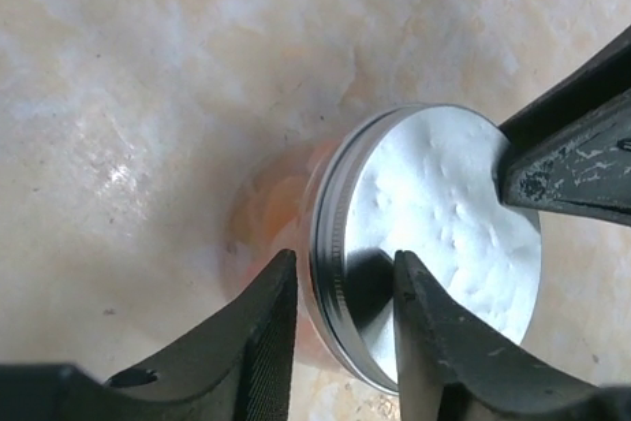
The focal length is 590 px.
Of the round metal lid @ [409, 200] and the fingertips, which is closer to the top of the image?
the round metal lid @ [409, 200]

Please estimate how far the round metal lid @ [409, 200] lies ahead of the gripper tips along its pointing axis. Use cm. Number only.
1.7

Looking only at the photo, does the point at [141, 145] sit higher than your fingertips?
yes

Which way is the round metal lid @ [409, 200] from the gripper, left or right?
right

